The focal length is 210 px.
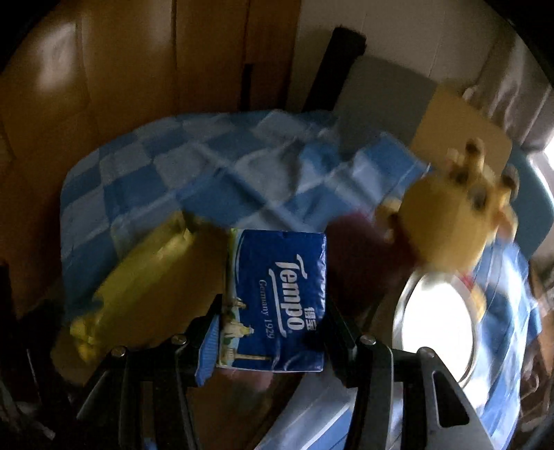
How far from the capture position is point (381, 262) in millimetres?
210

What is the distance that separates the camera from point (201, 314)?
0.277m

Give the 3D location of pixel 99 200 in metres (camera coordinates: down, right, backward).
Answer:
(-0.100, -0.421, -0.387)

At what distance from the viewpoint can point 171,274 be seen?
30.7 cm

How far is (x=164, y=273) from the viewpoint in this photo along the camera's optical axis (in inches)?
12.09

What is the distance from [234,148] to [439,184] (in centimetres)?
50.4

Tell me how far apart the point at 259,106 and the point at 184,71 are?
21.71 inches

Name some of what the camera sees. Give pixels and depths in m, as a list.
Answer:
- blue Tempo tissue pack [277,301]: 0.102 m
- gold tray [145,273]: 0.301 m
- protein can [436,322]: 0.131 m

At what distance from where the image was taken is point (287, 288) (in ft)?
0.340

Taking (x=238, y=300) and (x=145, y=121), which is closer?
(x=238, y=300)

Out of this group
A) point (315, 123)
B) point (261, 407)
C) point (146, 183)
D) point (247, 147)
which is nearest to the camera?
point (261, 407)

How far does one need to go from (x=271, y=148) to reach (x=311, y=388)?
549 mm

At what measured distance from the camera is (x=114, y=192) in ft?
1.334

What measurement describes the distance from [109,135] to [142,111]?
0.172 m

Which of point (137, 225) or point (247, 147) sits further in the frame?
point (247, 147)

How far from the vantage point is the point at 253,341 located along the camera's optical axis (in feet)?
0.319

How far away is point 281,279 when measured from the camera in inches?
4.12

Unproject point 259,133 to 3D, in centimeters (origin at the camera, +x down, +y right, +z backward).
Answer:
(-33.6, -3.9, -59.9)
